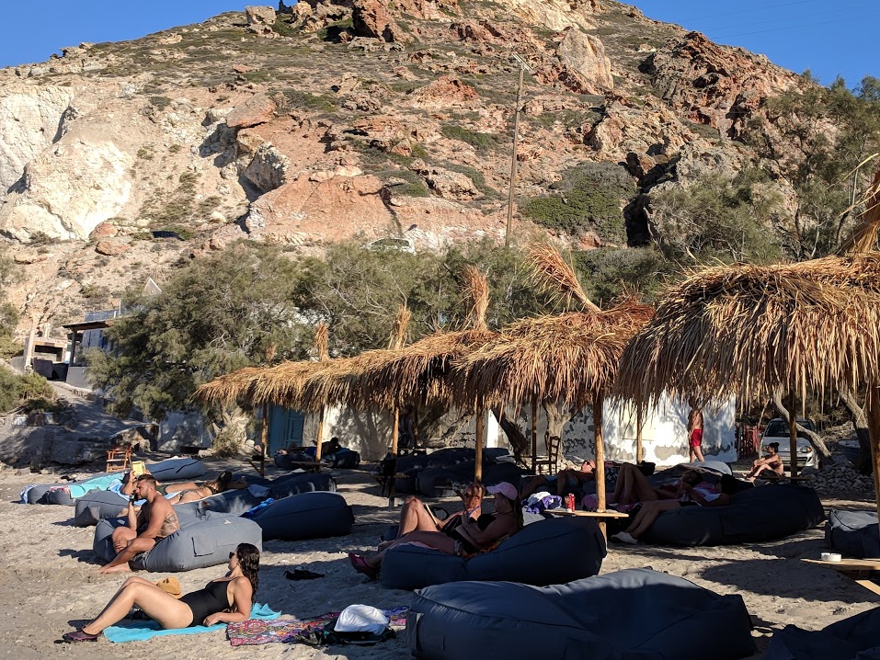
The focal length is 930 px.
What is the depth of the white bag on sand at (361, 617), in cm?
597.7
